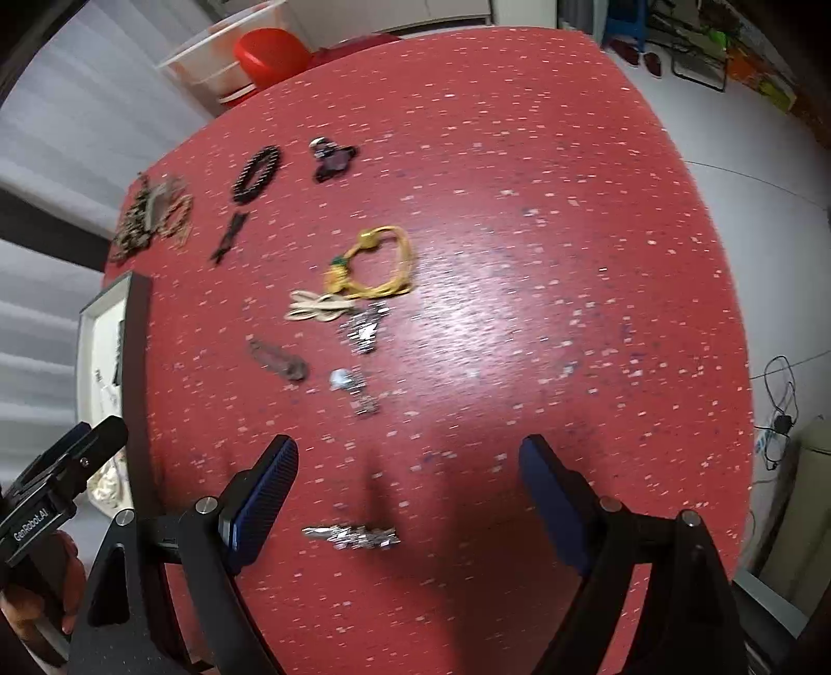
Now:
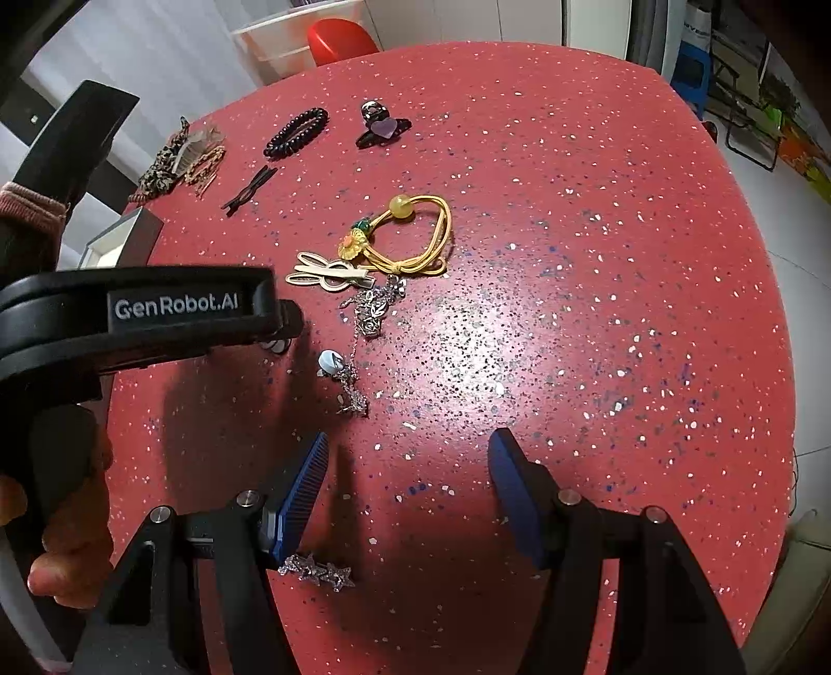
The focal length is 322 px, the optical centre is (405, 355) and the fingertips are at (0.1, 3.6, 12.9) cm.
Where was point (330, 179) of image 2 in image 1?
[300, 218]
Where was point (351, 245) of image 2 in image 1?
[334, 281]
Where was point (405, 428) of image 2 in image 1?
[409, 415]
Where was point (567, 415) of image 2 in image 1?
[527, 383]
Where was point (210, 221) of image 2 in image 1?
[199, 272]
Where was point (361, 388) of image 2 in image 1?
[370, 392]
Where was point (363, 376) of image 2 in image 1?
[370, 382]
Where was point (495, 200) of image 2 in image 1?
[444, 215]
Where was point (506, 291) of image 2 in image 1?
[464, 295]
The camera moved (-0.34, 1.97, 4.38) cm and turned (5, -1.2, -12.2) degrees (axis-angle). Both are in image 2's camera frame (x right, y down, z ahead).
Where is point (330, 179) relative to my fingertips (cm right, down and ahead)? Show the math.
Same point in image 1: (300, 218)
Lens distortion: too large to triangulate
Depth ~ 19.4 cm
Right of the camera ~ -5.2 cm
Down from the camera ~ -12.1 cm
Offset = (right, down, depth) - fingertips = (-5.2, -12.1, 19.4) - (0.1, 3.6, 12.9) = (-5.3, -15.7, 6.5) cm
If I closed now, would that point be between the fingertips? no
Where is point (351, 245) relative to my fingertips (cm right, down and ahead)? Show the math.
Same point in image 1: (334, 281)
Lens distortion: small
With the camera's turn undone = (334, 281) rotated by (-5, 1.2, 12.2) degrees = (356, 298)
Shift in y = 298 - 245 = 53 px
Pixels from centre = 298 - 355 = -57 px
Depth = (focal length * move down - pixels from centre * move ahead) / shift = (322 * 1.97 - (-57) * 4.38) / 53 = (634.34 - (-249.66)) / 53 = 884 / 53 = 16.7 cm
Right of the camera ~ -2.9 cm
Down from the camera ~ -6.0 cm
Offset = (right, down, depth) - fingertips = (-2.9, -6.0, 16.7) - (0.1, 3.6, 12.9) = (-3.0, -9.6, 3.8) cm
If I closed now, would that point be between the fingertips? no
